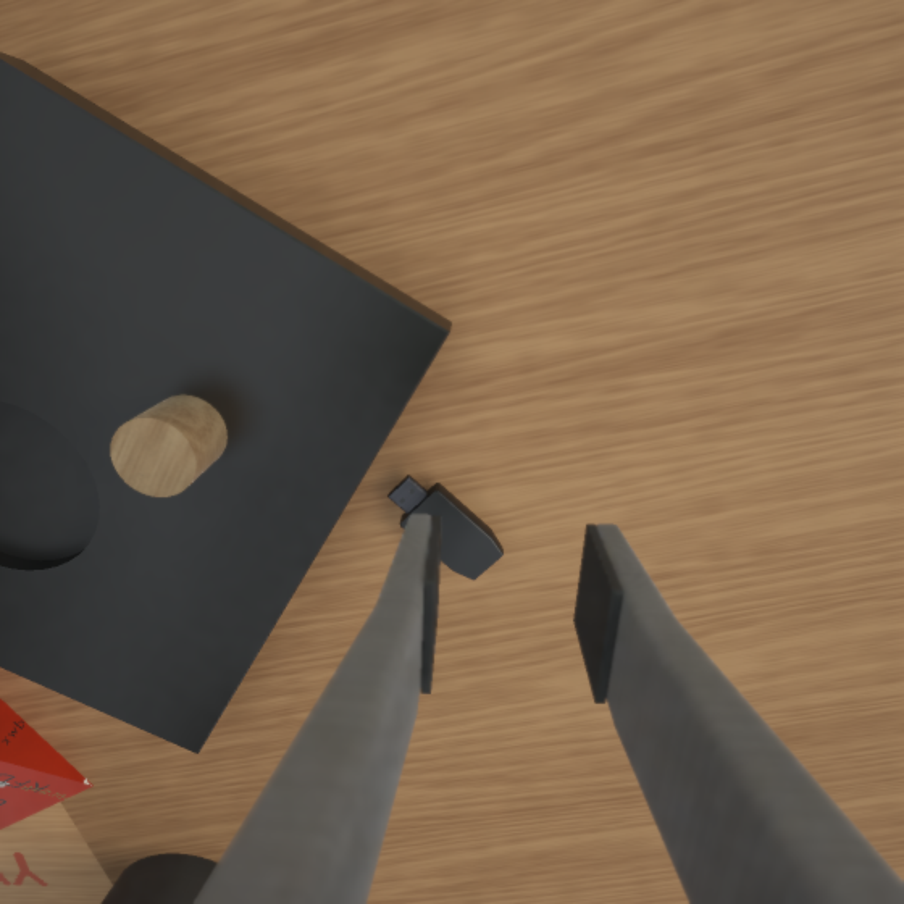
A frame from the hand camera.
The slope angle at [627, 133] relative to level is 0°.
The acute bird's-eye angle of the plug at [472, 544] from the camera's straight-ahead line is 51°.
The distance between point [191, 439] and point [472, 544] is 7.1 centimeters.
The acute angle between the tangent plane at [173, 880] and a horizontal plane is 83°.
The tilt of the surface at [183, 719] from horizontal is 0°.
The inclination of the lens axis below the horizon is 69°.
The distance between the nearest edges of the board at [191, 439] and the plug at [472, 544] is 0.8 centimeters.
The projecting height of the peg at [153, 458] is 1.7 centimeters.
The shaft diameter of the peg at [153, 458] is 1.7 centimeters.
